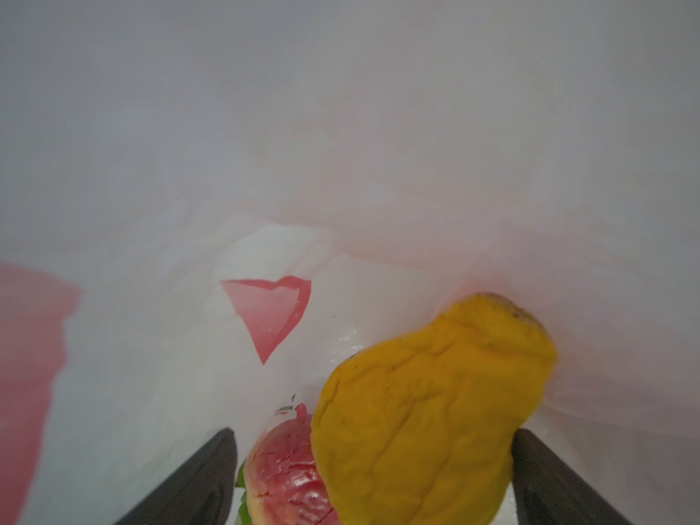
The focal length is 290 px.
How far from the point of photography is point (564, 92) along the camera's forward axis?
0.11 meters

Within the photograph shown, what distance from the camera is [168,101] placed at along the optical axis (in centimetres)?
19.2

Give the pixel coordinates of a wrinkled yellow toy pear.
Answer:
(426, 409)

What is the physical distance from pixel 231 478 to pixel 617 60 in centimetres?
17.5

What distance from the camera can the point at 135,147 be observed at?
7.79 inches

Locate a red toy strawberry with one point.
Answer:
(285, 473)

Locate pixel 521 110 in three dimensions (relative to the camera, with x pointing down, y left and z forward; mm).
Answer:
(-55, -67, 115)

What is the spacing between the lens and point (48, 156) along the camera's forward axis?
0.579ft

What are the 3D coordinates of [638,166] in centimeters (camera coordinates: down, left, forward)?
(-2.9, -9.3, 9.5)

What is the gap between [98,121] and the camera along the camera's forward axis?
0.18m

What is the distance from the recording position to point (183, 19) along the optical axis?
17.0 cm

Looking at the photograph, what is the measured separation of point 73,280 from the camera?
0.23 metres

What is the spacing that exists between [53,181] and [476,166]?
0.25 m

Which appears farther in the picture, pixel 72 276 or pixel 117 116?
pixel 72 276

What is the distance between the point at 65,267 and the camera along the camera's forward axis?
221mm

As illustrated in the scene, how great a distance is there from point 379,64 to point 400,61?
0.01 metres

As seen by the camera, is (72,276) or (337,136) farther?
(72,276)

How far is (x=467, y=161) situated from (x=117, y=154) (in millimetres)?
219

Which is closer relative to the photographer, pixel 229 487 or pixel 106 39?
pixel 229 487
